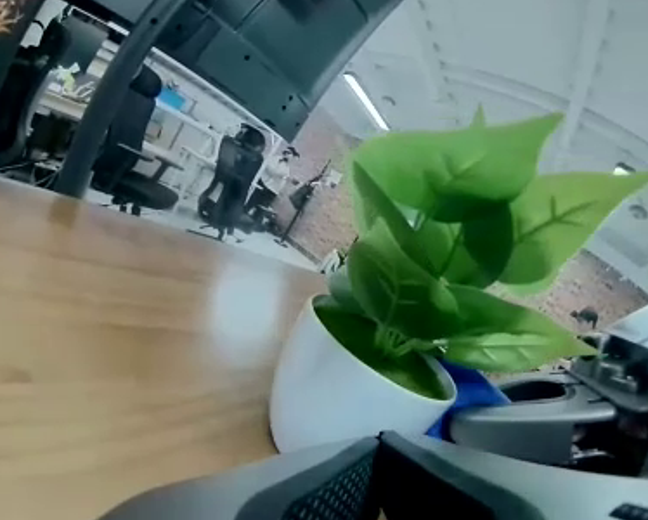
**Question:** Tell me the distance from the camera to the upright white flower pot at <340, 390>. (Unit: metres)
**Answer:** 0.113 m

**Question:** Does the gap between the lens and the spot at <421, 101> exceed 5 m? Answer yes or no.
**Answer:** no

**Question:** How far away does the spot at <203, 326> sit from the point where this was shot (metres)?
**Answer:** 0.209 m

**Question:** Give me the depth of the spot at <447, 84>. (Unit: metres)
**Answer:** 2.545 m

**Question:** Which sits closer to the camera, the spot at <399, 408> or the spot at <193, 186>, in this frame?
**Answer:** the spot at <399, 408>

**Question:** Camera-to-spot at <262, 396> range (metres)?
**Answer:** 0.167 m

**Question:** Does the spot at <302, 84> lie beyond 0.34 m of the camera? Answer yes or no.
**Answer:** yes

